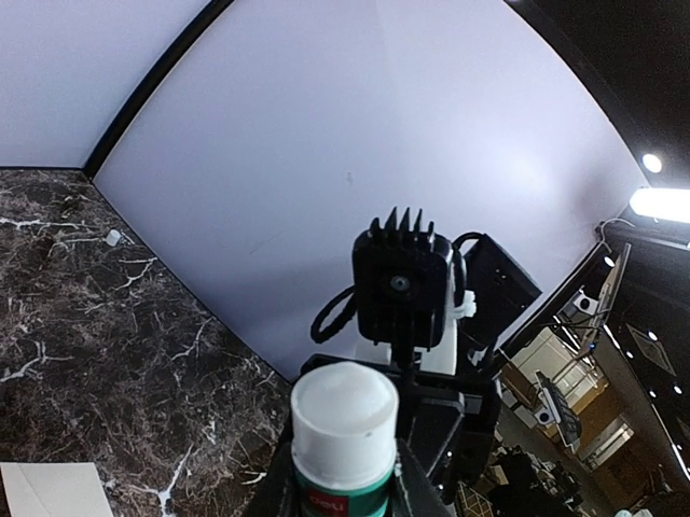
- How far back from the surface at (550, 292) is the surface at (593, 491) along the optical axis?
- 3.046 m.
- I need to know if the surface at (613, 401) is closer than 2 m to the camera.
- No.
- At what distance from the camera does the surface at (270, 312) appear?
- 0.798 m.
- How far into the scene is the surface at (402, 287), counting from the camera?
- 0.139 m.
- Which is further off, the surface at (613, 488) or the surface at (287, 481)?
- The surface at (613, 488).
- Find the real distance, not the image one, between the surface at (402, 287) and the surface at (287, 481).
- 0.086 m.
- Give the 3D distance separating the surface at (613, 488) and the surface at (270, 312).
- 6.107 m.
